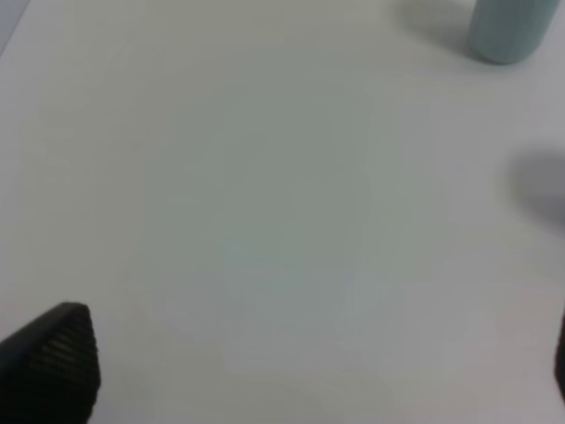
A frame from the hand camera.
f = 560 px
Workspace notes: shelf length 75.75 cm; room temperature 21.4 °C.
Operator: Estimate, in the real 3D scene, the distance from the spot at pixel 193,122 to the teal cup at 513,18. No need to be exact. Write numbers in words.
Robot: Twenty-four centimetres.
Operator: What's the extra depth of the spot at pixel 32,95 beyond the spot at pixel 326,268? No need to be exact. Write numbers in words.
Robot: Nine centimetres.
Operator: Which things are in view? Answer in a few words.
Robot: Pale surface, teal cylindrical object, black gripper fingers
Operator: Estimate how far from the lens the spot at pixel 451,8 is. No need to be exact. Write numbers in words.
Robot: Forty-nine centimetres.
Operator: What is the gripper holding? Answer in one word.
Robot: Nothing
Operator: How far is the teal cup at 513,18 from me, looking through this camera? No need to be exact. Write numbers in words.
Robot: Forty centimetres.
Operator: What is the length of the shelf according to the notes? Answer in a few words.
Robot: 75.75 cm
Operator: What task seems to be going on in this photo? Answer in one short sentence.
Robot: The open gripper is above a pale surface, but the task isn't clear.
